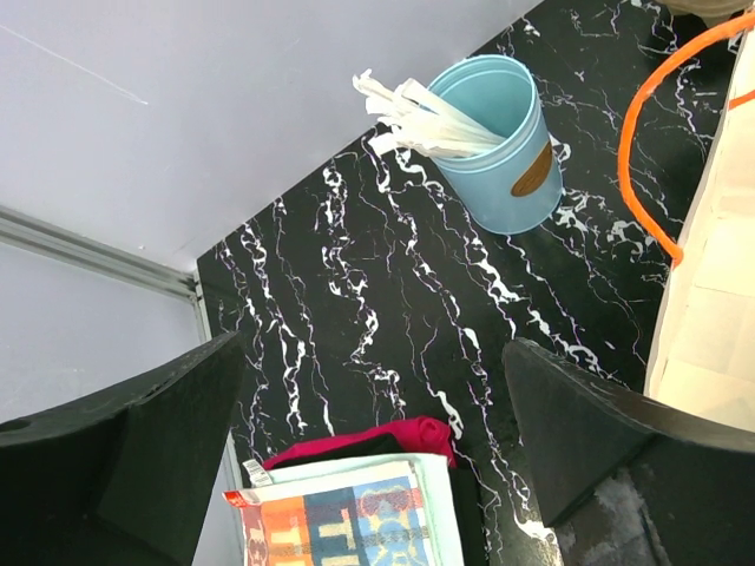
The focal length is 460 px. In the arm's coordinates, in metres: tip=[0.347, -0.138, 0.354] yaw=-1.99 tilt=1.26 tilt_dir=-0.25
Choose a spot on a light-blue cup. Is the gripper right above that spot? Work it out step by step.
Light-blue cup: pixel (507, 185)
Spot straight below the gripper: (544, 421)
Offset right in the image ≈ 0.007 m (measured in the arm's xy plane; from this camera angle, the point appears left of the landing spot)
Offset up in the image ≈ 0.197 m
Image right, in the arm's axes = (cos(yaw), sin(yaw)) = (cos(-1.99), sin(-1.99)) = (-0.407, -0.913)
Image up, in the arm's axes = (-sin(yaw), cos(yaw)) = (0.913, -0.407)
Move = offset right * image right + offset up * image up = 0.007 * (-0.407, -0.913) + 0.197 * (0.913, -0.407) = (0.177, -0.087) m
Target = tip + move = (0.347, -0.138) + (0.177, -0.087) = (0.524, -0.225) m
Distance to move = sqrt(0.177^2 + (-0.087)^2) = 0.197 m
Lined up (within 0.02 m)? 0.197 >= 0.02, so no
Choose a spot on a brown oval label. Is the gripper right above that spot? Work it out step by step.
Brown oval label: pixel (533, 177)
Spot straight below the gripper: (544, 421)
Offset right in the image ≈ 0.028 m (measured in the arm's xy plane; from this camera angle, the point appears left of the landing spot)
Offset up in the image ≈ 0.207 m
Image right, in the arm's axes = (cos(yaw), sin(yaw)) = (cos(-1.99), sin(-1.99)) = (-0.407, -0.913)
Image up, in the arm's axes = (-sin(yaw), cos(yaw)) = (0.913, -0.407)
Move = offset right * image right + offset up * image up = 0.028 * (-0.407, -0.913) + 0.207 * (0.913, -0.407) = (0.178, -0.110) m
Target = tip + move = (0.347, -0.138) + (0.178, -0.110) = (0.525, -0.248) m
Distance to move = sqrt(0.178^2 + (-0.110)^2) = 0.209 m
Lined up (within 0.02 m)? 0.209 >= 0.02, so no
